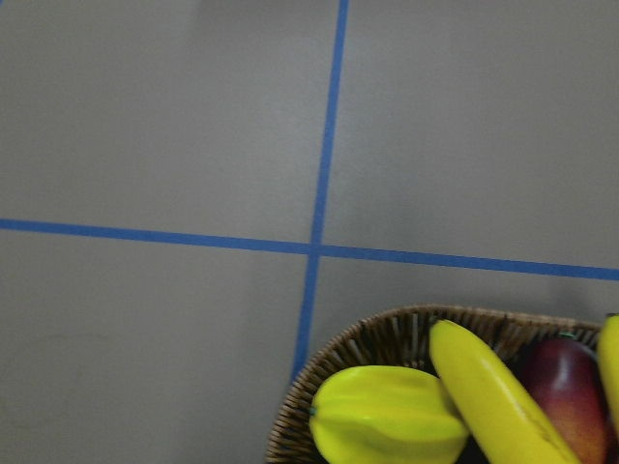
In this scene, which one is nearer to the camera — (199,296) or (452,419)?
(452,419)

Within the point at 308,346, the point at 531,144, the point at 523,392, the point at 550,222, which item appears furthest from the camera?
the point at 531,144

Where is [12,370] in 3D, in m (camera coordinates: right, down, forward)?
(-0.232, 0.109, 0.346)

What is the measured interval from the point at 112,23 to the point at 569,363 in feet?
1.730

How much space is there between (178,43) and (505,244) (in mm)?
383

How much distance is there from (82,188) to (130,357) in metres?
0.162

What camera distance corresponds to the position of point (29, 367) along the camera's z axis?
347mm

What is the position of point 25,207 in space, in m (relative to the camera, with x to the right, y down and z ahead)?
(-0.255, -0.021, 0.399)

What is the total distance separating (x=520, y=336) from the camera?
313 millimetres

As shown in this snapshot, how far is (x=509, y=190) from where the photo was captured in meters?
0.407

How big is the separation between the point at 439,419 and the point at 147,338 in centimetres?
22.7

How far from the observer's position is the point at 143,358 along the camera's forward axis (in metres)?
0.350

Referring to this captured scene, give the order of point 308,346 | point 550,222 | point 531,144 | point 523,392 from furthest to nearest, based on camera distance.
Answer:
point 531,144, point 550,222, point 308,346, point 523,392

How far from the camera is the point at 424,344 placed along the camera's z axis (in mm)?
320

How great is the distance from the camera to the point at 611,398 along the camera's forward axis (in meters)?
0.251

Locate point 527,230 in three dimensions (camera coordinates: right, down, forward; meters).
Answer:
(0.191, 0.000, 0.392)

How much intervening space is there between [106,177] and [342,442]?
0.308m

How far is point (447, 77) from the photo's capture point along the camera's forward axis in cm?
45.5

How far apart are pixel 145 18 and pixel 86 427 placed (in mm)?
409

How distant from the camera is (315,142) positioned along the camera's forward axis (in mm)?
426

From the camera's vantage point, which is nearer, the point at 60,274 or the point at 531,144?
the point at 60,274

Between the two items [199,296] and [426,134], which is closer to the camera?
[199,296]

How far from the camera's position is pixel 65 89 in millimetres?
449
